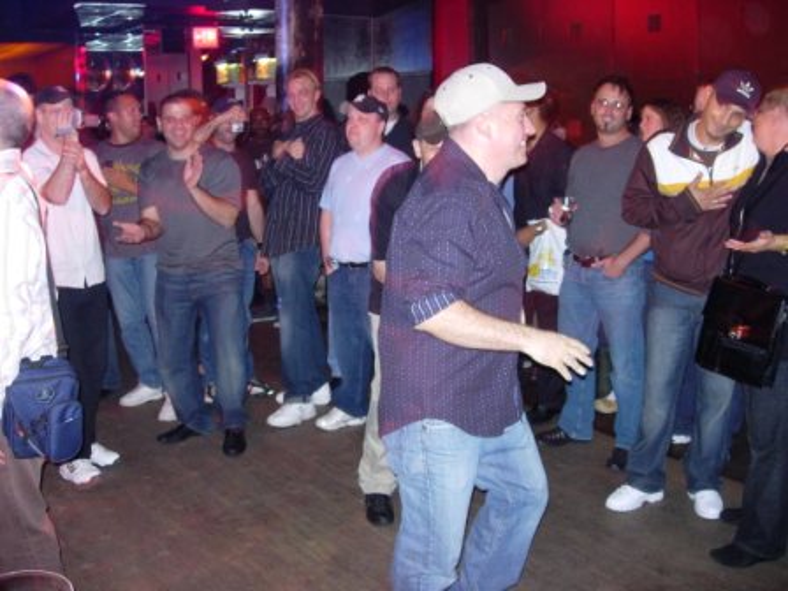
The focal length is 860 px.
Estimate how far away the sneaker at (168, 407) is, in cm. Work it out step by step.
Edge pixels: (167, 395), (167, 422)
Actual size parallel to the image plane ≈ 15.1 cm
Size in the image = 422 - 395 = 27 px
Distance from the camera = focal length × actual size / size in the image = 860 × 15.1 / 27 = 481.0 cm
